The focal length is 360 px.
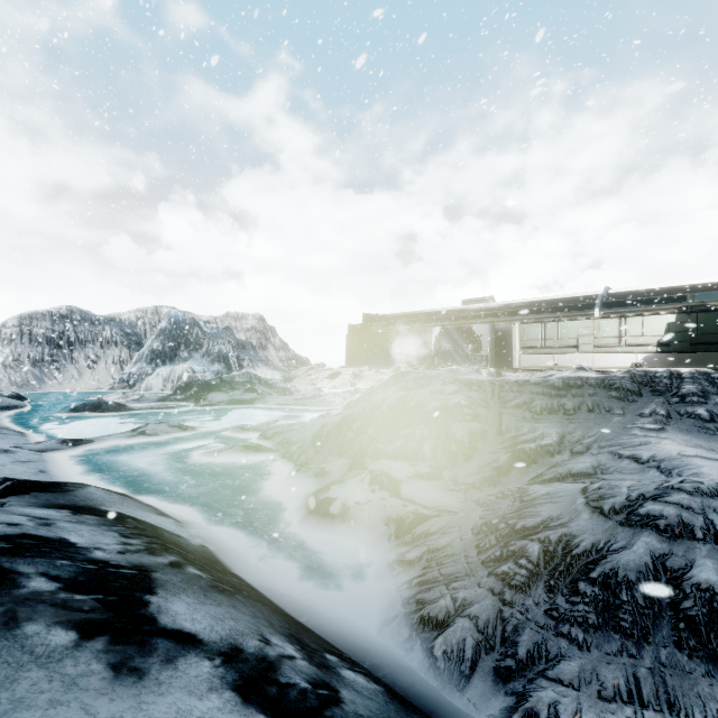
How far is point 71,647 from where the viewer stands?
43.9 inches

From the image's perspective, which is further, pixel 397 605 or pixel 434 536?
pixel 434 536

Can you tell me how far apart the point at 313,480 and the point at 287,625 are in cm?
300

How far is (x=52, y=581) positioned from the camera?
1372 millimetres

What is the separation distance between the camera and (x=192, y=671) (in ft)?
3.92

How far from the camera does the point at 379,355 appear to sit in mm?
28047

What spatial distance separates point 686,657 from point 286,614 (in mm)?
2106

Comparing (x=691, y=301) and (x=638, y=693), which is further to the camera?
(x=691, y=301)

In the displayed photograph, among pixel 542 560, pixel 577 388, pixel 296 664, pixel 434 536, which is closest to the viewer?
pixel 296 664

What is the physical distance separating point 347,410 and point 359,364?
2134cm

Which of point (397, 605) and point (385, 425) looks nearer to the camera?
point (397, 605)

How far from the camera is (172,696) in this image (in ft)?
3.49

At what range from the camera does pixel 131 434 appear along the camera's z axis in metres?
7.75

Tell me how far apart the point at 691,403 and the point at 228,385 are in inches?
568

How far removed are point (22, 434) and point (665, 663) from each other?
10718 mm

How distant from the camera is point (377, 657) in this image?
2096mm

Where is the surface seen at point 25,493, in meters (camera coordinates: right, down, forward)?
(-2.78, 1.12, 2.99)

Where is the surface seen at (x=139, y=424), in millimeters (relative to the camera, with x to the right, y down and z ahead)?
(-6711, 2008, 10984)

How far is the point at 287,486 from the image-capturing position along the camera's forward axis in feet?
16.1

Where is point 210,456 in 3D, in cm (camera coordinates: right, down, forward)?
(-261, 170, 629)

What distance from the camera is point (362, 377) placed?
22281 millimetres

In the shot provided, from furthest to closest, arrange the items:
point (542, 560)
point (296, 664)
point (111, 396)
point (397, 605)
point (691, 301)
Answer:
1. point (691, 301)
2. point (111, 396)
3. point (397, 605)
4. point (542, 560)
5. point (296, 664)

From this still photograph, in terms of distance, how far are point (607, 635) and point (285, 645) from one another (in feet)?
5.32
